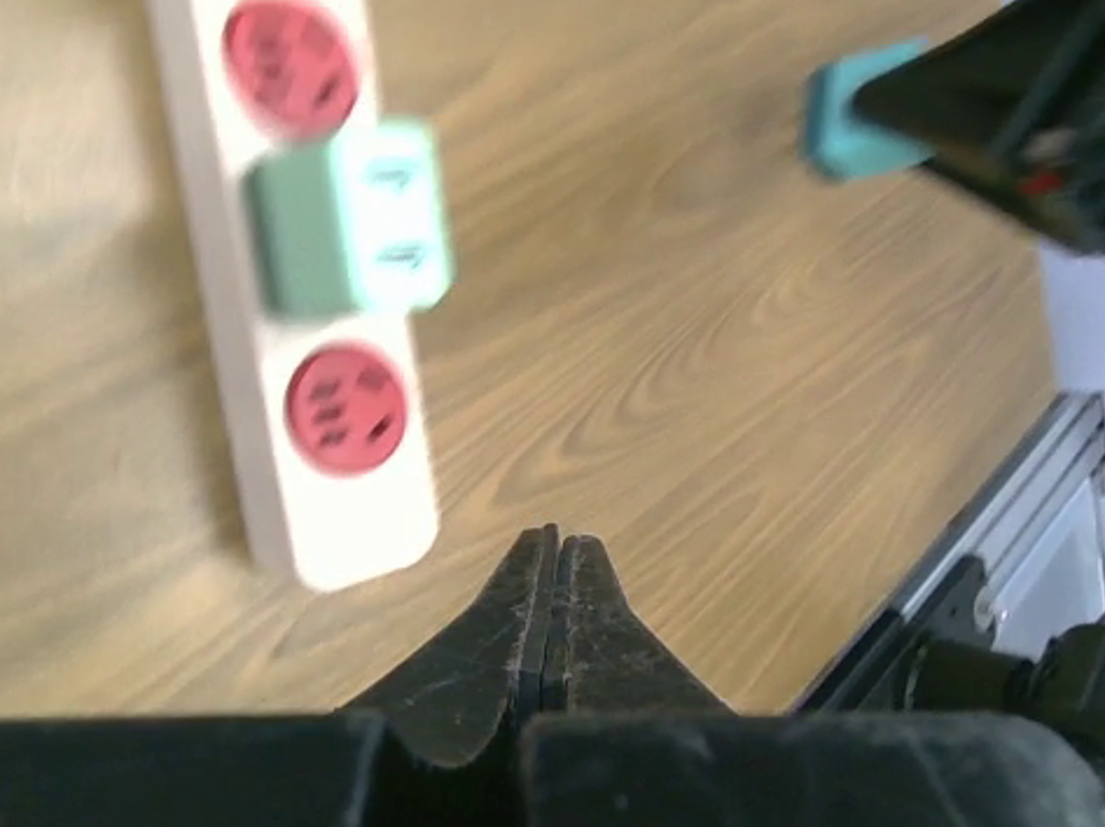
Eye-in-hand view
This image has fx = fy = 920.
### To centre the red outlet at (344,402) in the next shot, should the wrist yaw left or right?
left

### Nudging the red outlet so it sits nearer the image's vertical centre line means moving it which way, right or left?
right

